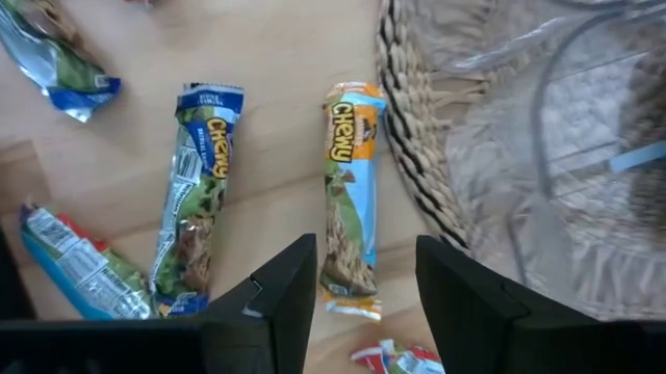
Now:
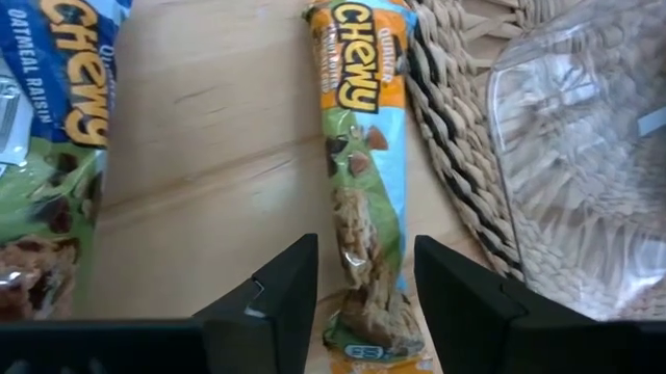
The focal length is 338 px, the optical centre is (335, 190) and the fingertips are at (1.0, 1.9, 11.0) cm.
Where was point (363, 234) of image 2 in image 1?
[336, 225]
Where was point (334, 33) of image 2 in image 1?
[331, 120]
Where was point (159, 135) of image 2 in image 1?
[251, 169]
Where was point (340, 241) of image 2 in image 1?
[326, 228]
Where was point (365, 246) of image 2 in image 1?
[336, 232]
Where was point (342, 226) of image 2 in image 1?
[327, 220]
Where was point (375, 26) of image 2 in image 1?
[354, 115]
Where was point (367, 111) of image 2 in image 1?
[345, 161]
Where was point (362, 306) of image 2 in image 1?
[333, 263]
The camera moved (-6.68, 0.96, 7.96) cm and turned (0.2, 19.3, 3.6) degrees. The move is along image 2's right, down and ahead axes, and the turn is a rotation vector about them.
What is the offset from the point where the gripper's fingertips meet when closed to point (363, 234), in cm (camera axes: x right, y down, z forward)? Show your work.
Same point in image 1: (336, 225)
Lens distortion: small
Without the rotation = (336, 225) rotated by (-0.2, -19.3, -3.6) degrees = (220, 232)
Shift in x = 220 - 363 = -143 px
Pixels from centre = 220 - 335 = -115 px
Depth = (focal length * move right - pixels from centre * move ahead) / shift = (338 * (-6.68) - (-115) * 7.96) / (-143) = (-2257.84 - (-915.4)) / (-143) = -1342.44 / (-143) = 9.4 cm
Right of the camera = (x - centre x) * depth / focal length = (363 - 335) * 9.4 / 338 = 0.8 cm
Down from the camera = (y - centre y) * depth / focal length = (234 - 190) * 9.4 / 338 = 1.2 cm
From the fingertips = (right, down, depth) - fingertips = (0.8, 1.2, 9.4) - (1.0, 1.9, 11.0) = (-0.2, -0.7, -1.6) cm
Between the fingers? maybe
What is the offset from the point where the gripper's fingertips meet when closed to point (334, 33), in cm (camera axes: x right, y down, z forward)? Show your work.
Same point in image 1: (331, 120)
Lens distortion: small
Without the rotation = (331, 120) rotated by (-0.2, -19.3, -3.6) degrees = (207, 121)
Shift in x = 207 - 334 = -127 px
Pixels from centre = 207 - 335 = -128 px
Depth = (focal length * move right - pixels from centre * move ahead) / shift = (338 * (-6.68) - (-128) * 7.96) / (-127) = (-2257.84 - (-1018.88)) / (-127) = -1238.96 / (-127) = 9.8 cm
Right of the camera = (x - centre x) * depth / focal length = (334 - 335) * 9.8 / 338 = 0.0 cm
Down from the camera = (y - centre y) * depth / focal length = (33 - 190) * 9.8 / 338 = -4.6 cm
From the fingertips = (right, down, depth) - fingertips = (0.0, -4.6, 9.8) - (1.0, 1.9, 11.0) = (-1.0, -6.5, -1.2) cm
Between the fingers? no
